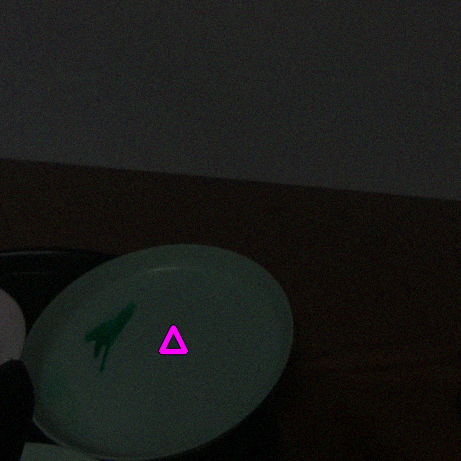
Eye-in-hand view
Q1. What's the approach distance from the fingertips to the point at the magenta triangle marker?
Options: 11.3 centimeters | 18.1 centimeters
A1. 18.1 centimeters

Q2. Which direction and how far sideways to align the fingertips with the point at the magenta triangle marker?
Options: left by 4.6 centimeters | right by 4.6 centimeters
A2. left by 4.6 centimeters

